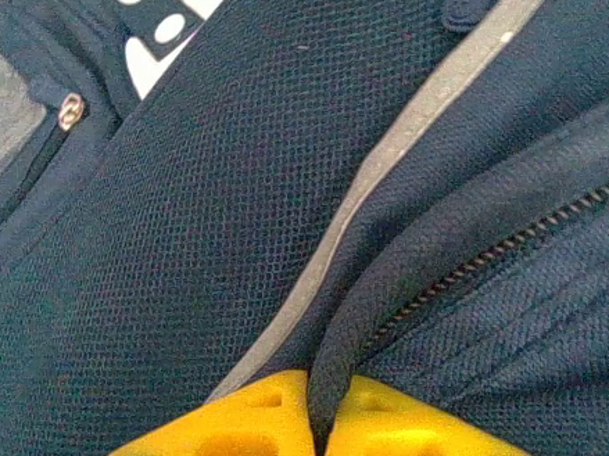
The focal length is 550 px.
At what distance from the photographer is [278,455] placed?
6.8 centimetres

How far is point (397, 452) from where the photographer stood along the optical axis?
7.3 cm

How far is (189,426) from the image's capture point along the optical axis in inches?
2.90

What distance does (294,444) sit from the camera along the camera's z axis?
0.226 ft

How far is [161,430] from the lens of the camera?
7.3cm

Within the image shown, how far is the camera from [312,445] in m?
0.070

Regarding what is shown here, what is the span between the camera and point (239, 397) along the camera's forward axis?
0.270ft

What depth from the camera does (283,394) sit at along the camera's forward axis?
8.3cm
